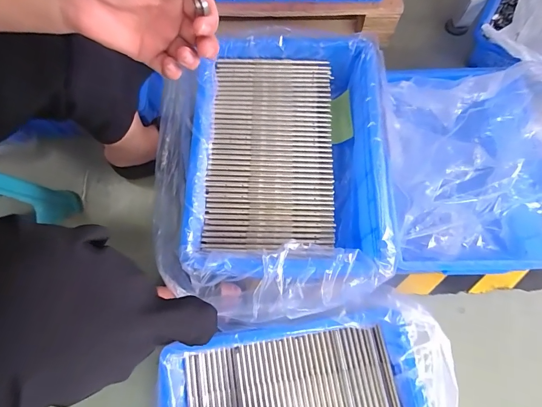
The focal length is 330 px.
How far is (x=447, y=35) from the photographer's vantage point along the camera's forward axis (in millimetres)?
835

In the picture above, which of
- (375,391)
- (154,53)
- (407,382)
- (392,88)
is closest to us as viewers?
(154,53)

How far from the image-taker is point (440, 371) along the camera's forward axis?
524 mm

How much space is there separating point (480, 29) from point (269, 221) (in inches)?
24.86

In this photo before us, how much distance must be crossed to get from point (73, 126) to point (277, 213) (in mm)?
543

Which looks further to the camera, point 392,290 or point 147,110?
point 147,110

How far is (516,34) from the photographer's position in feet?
2.458

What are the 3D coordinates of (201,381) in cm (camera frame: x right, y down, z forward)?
(-12.3, 31.4, 57.8)

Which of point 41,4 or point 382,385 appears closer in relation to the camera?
point 41,4

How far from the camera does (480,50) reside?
71.1cm

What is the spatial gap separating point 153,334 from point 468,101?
0.671 metres

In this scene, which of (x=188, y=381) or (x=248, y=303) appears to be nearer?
(x=248, y=303)

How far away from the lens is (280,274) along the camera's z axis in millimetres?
458

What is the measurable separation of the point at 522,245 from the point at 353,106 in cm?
41.7

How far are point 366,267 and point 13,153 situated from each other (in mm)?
817

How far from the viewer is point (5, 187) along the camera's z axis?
54.3 cm

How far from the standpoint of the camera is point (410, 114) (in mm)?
728

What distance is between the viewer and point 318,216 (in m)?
0.539

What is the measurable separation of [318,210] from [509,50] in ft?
1.786

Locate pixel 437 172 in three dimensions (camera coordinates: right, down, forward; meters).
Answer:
(0.311, -0.058, 0.613)

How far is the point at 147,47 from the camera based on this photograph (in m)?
0.310

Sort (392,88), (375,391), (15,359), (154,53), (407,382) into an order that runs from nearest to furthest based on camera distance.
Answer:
(15,359)
(154,53)
(407,382)
(375,391)
(392,88)

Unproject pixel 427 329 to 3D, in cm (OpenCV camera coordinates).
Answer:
(26.1, 20.9, 54.5)
